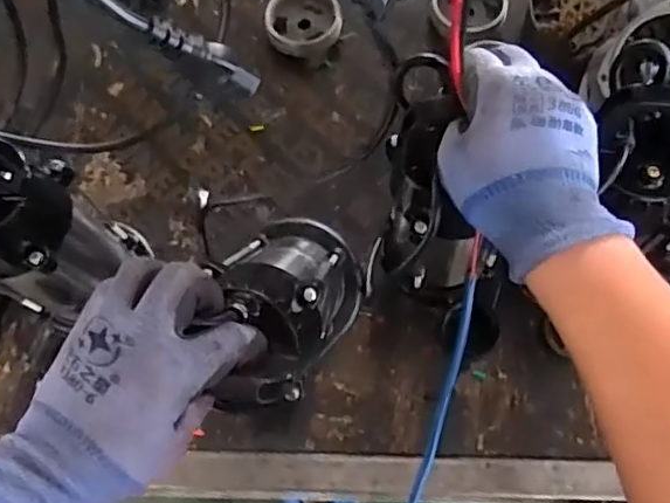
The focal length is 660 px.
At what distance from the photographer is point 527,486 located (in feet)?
1.98

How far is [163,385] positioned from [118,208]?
459 mm

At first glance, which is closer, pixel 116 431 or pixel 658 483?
pixel 658 483

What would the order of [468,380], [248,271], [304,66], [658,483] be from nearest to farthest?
[658,483] < [248,271] < [468,380] < [304,66]

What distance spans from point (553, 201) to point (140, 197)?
518mm

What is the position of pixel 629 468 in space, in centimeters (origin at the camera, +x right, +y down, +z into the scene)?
(14.6, 10.7, 32.0)

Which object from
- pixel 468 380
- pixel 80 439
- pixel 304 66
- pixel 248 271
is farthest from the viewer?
pixel 304 66

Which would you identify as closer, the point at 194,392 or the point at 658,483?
the point at 658,483

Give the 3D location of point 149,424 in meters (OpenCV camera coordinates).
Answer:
(-0.095, 0.088, 0.342)

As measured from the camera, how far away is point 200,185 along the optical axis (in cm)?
74.4

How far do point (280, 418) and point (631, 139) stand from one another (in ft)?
1.35

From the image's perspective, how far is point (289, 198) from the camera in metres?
0.74

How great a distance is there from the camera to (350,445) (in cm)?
64.0

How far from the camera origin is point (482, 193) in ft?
1.22

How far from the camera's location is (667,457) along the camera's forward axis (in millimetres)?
304

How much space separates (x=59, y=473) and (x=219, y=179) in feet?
1.48

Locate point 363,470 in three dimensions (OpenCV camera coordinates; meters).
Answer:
(0.027, 0.209, 0.631)

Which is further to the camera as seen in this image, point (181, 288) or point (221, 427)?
point (221, 427)

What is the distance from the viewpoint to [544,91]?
363 millimetres

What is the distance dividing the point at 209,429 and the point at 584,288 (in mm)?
430

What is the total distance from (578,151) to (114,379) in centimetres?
28.3

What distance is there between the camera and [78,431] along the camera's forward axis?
341 mm

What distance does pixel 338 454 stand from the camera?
2.097ft
